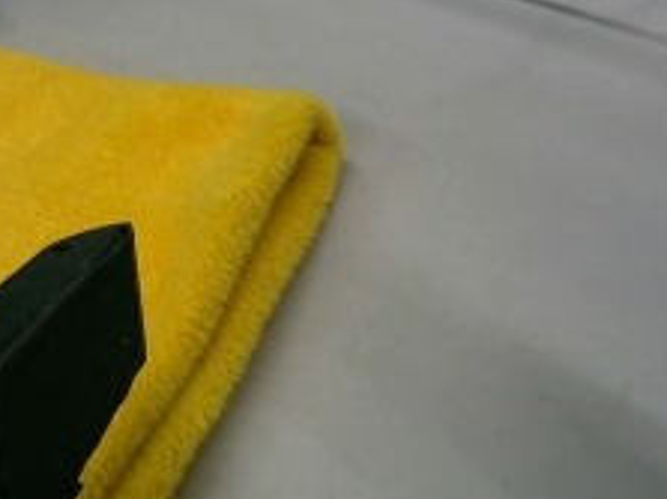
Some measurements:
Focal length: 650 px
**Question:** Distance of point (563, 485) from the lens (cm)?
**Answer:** In this image, the depth of point (563, 485) is roughly 12.8 centimetres.

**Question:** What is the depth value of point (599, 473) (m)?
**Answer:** From the lens, point (599, 473) is about 0.128 metres away.

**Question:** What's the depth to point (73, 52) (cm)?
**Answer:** Relative to the camera, point (73, 52) sits at a depth of 24.7 centimetres.

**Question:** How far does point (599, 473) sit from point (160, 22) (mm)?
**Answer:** Point (160, 22) and point (599, 473) sit about 212 millimetres from each other.

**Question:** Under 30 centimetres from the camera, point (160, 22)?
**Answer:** Yes.

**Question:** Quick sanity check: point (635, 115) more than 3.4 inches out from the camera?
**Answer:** Yes.

